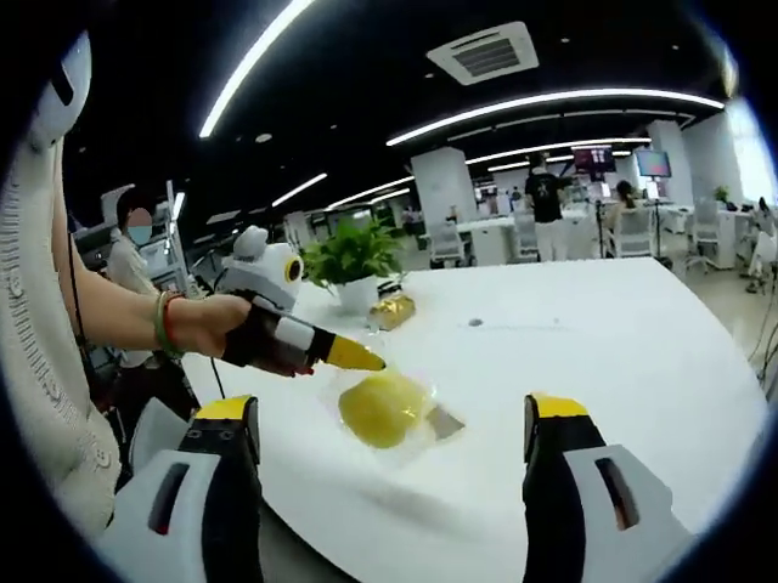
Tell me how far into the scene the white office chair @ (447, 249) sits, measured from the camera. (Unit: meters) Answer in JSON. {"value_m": 3.547}
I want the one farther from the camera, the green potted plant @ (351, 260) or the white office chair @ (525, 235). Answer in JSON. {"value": "white office chair"}
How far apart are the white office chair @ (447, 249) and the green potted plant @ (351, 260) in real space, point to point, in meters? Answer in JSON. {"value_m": 2.902}
